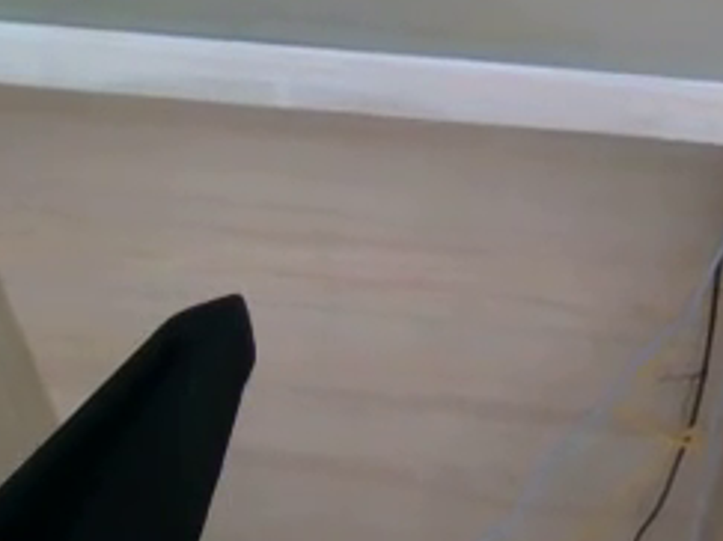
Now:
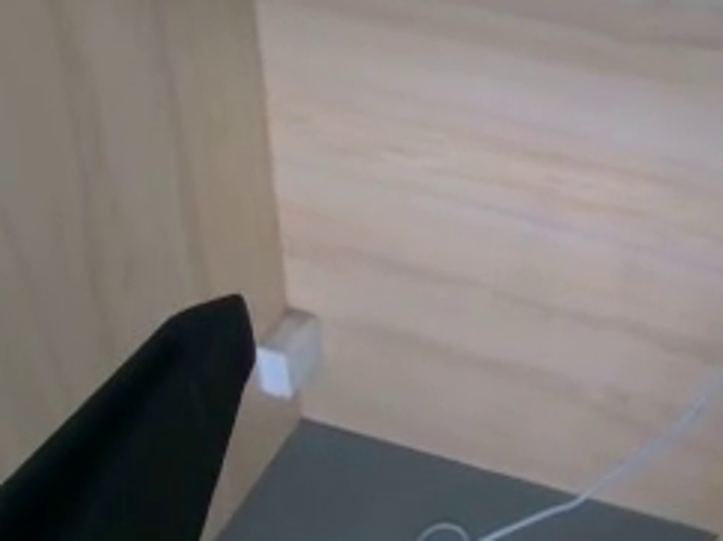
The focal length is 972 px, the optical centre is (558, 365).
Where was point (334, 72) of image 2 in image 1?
[46, 178]
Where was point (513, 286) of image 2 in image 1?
[311, 379]
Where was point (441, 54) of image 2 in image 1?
[166, 144]
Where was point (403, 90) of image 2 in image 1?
[132, 188]
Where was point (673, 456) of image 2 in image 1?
[526, 522]
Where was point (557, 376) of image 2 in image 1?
[383, 462]
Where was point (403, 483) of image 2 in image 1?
out of view
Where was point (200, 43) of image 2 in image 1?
out of view
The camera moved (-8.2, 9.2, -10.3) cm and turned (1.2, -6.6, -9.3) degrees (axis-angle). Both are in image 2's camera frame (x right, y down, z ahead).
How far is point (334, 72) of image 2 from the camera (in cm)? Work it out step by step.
Match in image 1: (46, 178)
Lens distortion: small
Without the rotation = (46, 178) rotated by (-1.2, 6.6, 9.3) degrees = (215, 141)
Parallax in x = 215 − 334 = -119 px
Pixels from centre = 215 − 558 = -343 px
Depth = (focal length × move right − pixels from centre × move ahead) ÷ parallax = (972 × (-8.2) − (-343) × (-10.3)) ÷ (-119) = (-7970.4 − 3532.9) ÷ (-119) = -11503.3 ÷ (-119) = 96.7 cm
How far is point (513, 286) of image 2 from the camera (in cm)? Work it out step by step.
Match in image 1: (311, 379)
Lens distortion: small
Without the rotation = (311, 379) rotated by (-1.2, 6.6, 9.3) degrees = (426, 368)
Parallax in x = 426 − 513 = -87 px
Pixels from centre = 426 − 558 = -132 px
Depth = (focal length × move right − pixels from centre × move ahead) ÷ parallax = (972 × (-8.2) − (-132) × (-10.3)) ÷ (-87) = (-7970.4 − 1359.6) ÷ (-87) = -9330 ÷ (-87) = 107.2 cm
